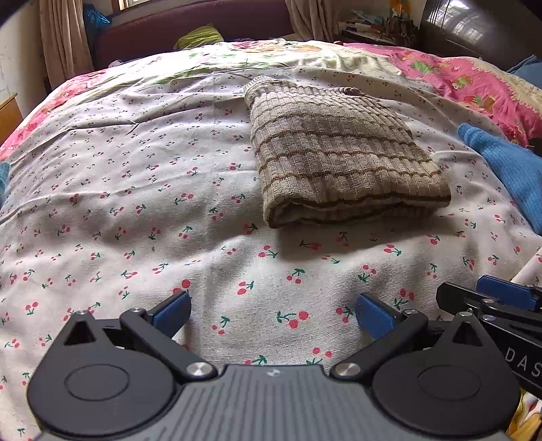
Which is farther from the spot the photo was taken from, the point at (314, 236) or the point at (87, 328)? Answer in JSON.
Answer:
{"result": "point at (314, 236)"}
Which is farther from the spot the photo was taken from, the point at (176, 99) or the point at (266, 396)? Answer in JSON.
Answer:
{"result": "point at (176, 99)"}
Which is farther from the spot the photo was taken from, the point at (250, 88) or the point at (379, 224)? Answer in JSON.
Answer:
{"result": "point at (250, 88)"}
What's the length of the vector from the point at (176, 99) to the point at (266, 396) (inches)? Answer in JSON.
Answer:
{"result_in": 18.1}
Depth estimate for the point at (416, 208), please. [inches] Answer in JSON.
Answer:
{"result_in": 8.2}
